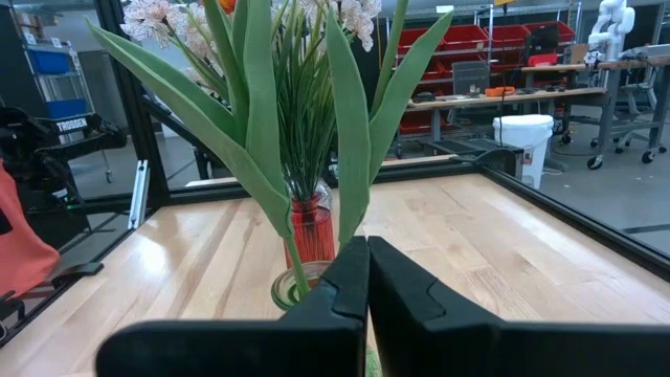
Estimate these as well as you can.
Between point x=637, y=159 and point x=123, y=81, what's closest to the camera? point x=123, y=81
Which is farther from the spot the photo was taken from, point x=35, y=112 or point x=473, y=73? point x=473, y=73
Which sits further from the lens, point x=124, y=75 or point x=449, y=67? point x=449, y=67
